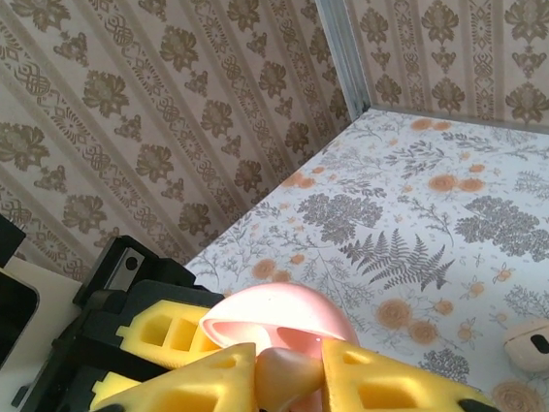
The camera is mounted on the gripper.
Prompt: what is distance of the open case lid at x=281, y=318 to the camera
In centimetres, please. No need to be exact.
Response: 9 centimetres

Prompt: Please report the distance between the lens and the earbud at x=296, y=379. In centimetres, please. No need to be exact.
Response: 8 centimetres

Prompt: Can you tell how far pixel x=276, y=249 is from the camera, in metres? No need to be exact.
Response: 0.61 metres

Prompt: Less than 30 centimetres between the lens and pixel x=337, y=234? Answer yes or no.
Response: no

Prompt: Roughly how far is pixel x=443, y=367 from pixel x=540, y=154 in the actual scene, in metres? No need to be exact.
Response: 0.36 metres

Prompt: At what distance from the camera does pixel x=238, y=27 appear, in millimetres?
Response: 682 millimetres

